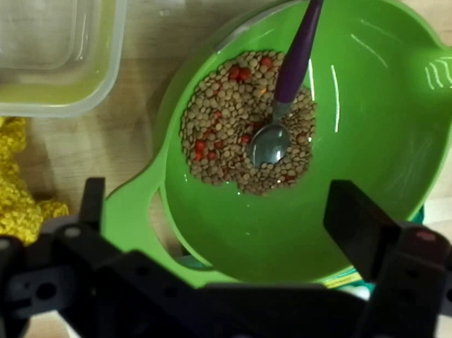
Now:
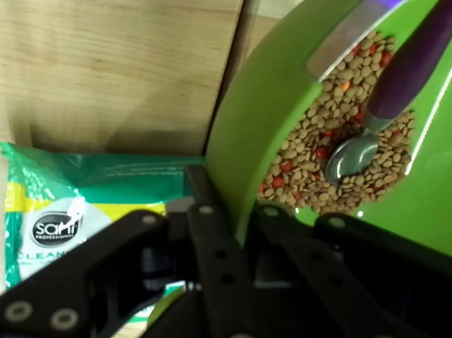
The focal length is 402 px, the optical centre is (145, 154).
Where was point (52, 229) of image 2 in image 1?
hidden
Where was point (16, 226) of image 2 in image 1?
hidden
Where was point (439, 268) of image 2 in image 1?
on the gripper
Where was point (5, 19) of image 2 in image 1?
hidden
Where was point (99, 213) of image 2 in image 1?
hidden
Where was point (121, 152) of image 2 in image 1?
hidden
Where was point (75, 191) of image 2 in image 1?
hidden
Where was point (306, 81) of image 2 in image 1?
moved
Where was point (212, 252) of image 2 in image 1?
on the gripper
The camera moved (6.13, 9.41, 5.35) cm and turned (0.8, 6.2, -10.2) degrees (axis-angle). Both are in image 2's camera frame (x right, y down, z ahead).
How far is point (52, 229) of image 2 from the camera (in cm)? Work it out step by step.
In image 1: hidden, so can't triangulate
Depth by eye ≈ 27.6 cm
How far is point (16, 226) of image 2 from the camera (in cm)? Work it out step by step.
In image 1: hidden, so can't triangulate
Depth by eye ≈ 28.9 cm
